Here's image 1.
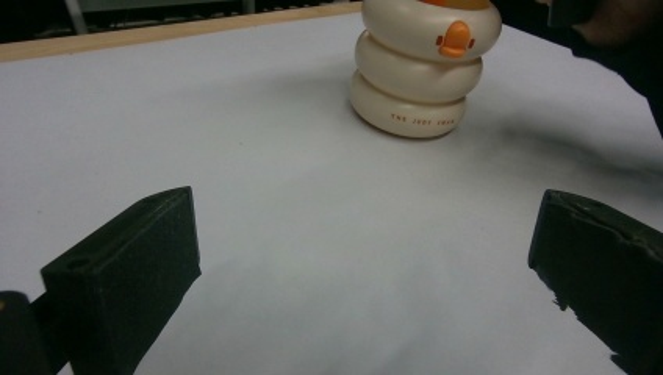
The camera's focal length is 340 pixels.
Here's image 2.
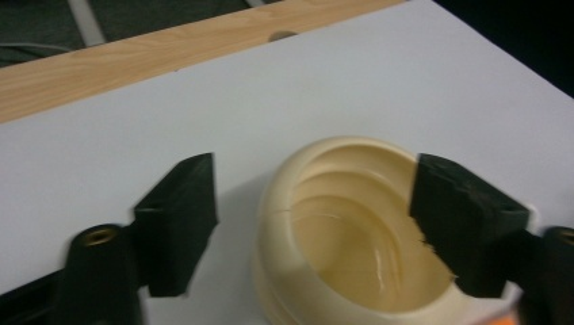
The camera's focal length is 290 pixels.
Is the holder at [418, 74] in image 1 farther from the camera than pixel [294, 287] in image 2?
yep
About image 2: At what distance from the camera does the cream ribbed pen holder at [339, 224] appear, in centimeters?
22.5 cm
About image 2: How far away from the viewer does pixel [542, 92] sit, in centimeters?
35.8 cm
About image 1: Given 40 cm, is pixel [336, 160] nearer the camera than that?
yep
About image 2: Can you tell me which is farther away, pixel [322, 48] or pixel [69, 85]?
pixel [322, 48]
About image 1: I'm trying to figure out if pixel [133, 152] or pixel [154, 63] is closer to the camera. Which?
pixel [133, 152]
